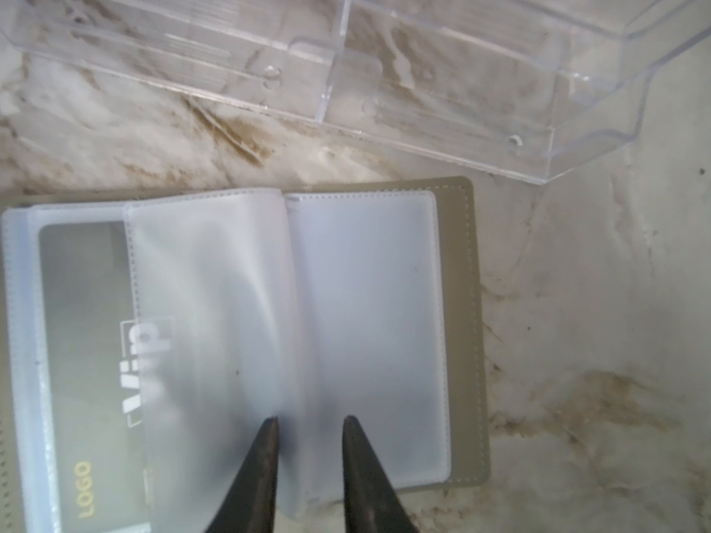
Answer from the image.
Would pulling the black VIP card at (89, 369) to the left bring it closer to the centre of the photo?
No.
Hooking the black VIP card at (89, 369) and towing it rightward across the picture would take it which way, toward the centre or away from the centre?
Toward the centre.
